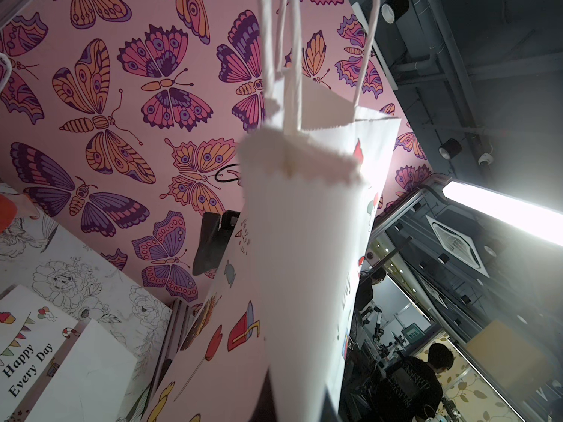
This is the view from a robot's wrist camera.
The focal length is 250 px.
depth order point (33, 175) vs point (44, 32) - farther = point (33, 175)
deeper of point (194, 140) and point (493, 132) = point (493, 132)
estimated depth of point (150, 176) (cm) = 69
